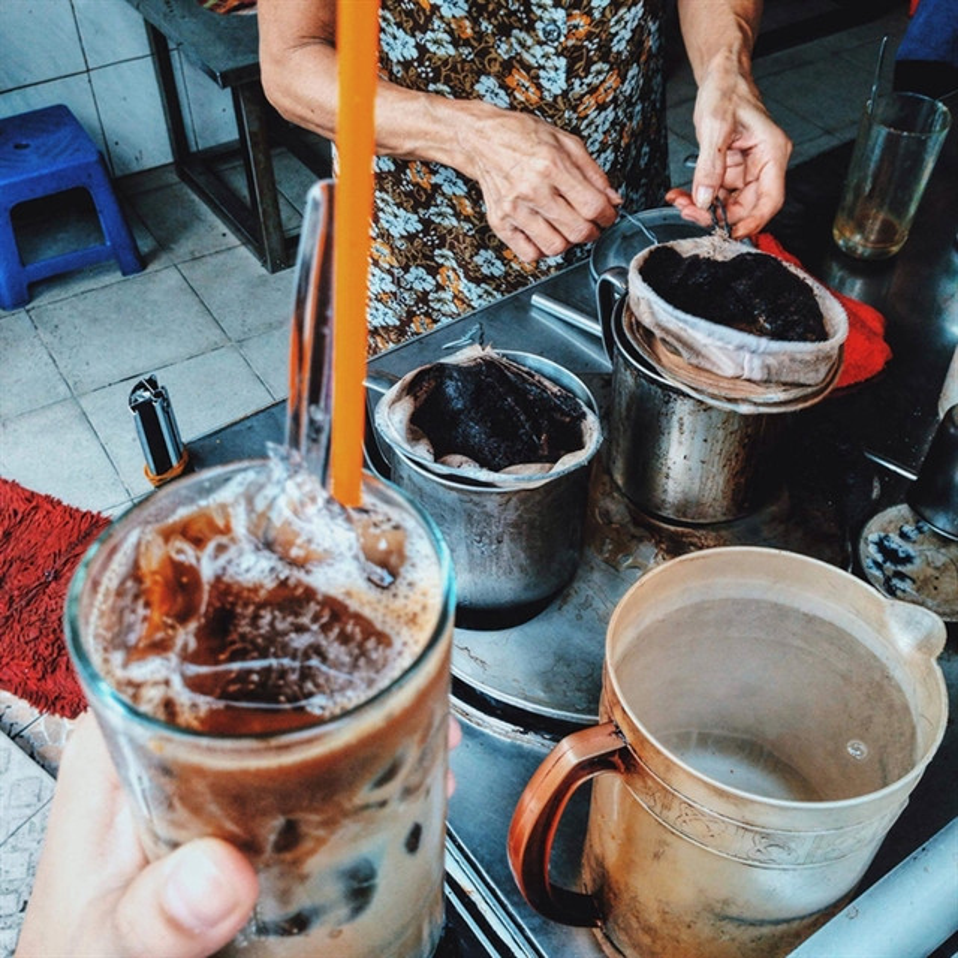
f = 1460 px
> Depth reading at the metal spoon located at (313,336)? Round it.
roughly 41 cm
